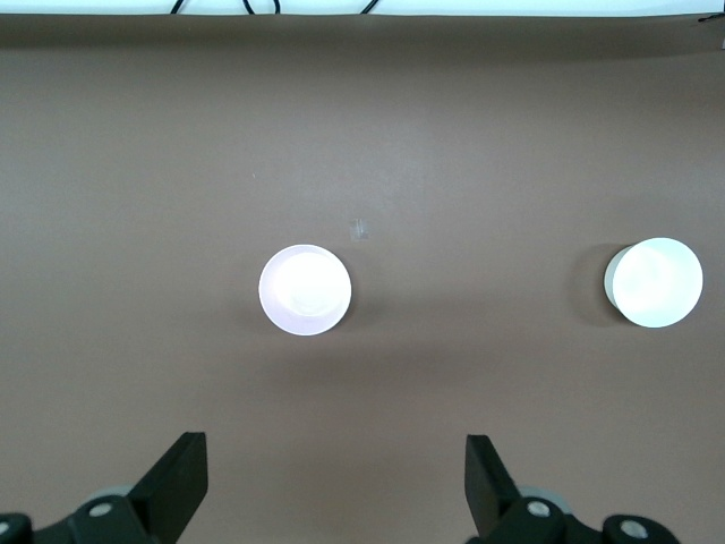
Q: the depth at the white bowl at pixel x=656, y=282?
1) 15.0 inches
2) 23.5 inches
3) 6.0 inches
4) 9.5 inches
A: 2
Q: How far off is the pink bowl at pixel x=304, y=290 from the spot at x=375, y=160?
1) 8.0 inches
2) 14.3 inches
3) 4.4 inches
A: 1
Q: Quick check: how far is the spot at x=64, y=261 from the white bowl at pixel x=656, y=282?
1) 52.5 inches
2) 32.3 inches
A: 2
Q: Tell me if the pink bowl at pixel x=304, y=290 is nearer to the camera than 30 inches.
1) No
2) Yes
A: 2
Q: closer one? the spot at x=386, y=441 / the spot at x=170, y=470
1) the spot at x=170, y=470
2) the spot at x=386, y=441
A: 1
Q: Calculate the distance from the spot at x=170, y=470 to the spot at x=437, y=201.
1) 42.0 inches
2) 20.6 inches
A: 2
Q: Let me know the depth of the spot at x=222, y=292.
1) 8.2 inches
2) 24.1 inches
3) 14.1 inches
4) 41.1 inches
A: 2
